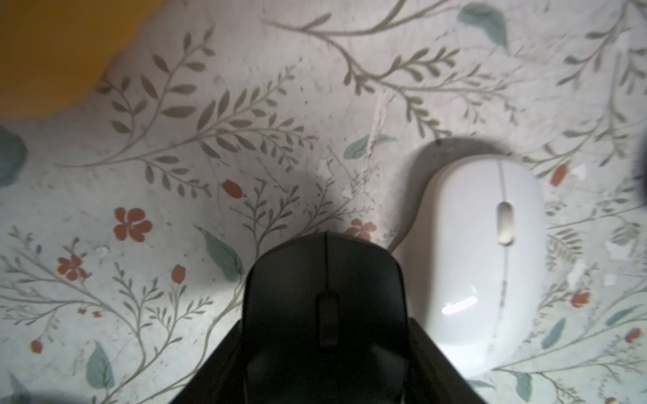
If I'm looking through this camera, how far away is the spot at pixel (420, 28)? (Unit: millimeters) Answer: 87 millimeters from the camera.
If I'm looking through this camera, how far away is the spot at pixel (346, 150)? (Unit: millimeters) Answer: 98 millimeters from the camera.
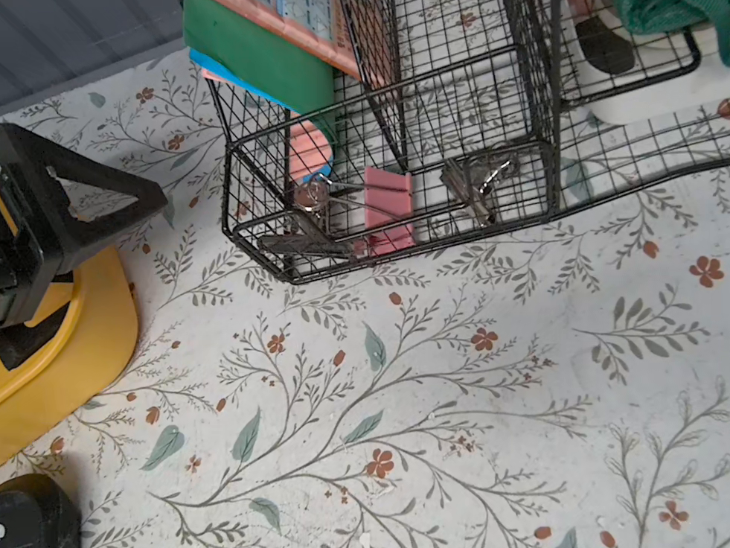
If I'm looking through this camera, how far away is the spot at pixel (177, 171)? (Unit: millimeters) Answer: 459 millimeters from the camera.
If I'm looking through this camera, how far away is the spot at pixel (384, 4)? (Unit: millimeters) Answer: 442 millimeters from the camera.
